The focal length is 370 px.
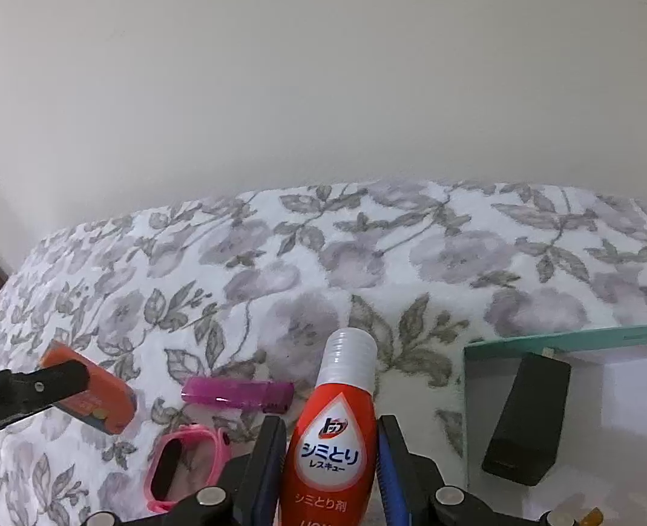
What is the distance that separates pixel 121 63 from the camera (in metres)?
0.377

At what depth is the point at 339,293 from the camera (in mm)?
256

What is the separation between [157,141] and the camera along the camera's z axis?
44.7 cm

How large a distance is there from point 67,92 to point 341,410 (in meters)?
0.599

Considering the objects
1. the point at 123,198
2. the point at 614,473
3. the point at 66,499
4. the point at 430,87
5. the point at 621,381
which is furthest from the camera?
the point at 123,198

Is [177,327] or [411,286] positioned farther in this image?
[177,327]

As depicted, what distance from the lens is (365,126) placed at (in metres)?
0.356

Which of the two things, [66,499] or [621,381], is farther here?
[66,499]

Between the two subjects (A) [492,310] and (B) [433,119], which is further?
(B) [433,119]

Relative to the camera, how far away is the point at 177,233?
403 millimetres

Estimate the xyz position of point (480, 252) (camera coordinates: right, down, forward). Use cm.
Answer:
(11.6, -1.1, 26.0)

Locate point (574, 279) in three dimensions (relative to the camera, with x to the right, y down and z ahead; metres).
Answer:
(0.175, 0.004, 0.219)

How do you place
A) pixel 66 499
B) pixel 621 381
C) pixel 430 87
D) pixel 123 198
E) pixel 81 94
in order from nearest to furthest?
pixel 621 381 → pixel 66 499 → pixel 430 87 → pixel 81 94 → pixel 123 198

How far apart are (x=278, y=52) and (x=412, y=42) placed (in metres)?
0.130

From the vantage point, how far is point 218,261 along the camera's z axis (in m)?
0.344

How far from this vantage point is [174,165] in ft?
1.519

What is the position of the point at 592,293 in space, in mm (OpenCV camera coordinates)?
(183, 13, 206)

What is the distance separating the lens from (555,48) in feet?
0.780

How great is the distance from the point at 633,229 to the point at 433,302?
7.96 inches

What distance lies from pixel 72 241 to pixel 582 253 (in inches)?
27.45

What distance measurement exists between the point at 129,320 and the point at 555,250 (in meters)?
0.374

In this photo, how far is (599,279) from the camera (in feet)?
0.697

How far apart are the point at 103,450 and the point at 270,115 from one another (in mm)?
356
